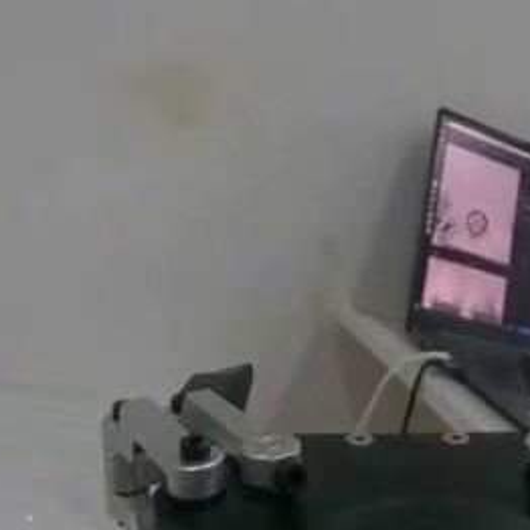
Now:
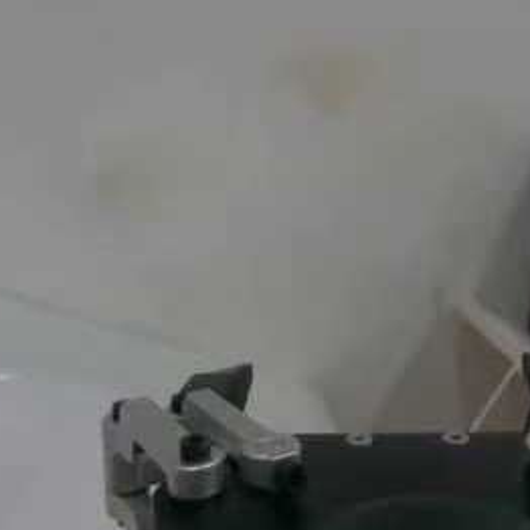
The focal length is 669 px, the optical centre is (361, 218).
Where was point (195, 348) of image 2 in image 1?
[55, 391]
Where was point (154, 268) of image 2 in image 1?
out of view
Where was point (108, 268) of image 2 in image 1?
out of view
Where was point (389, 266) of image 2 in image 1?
[261, 280]
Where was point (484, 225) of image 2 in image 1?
[356, 228]
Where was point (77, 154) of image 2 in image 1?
out of view
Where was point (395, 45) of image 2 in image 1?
[245, 51]
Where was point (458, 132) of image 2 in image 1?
[320, 136]
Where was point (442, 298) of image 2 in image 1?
[320, 307]
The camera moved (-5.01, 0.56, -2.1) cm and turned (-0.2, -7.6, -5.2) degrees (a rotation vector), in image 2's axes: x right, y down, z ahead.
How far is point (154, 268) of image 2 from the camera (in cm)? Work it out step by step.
Same point in image 1: out of view, so can't triangulate
Depth by eye ≈ 69.8 cm
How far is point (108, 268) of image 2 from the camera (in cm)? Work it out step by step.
Same point in image 1: out of view, so can't triangulate
Depth by eye ≈ 68.3 cm
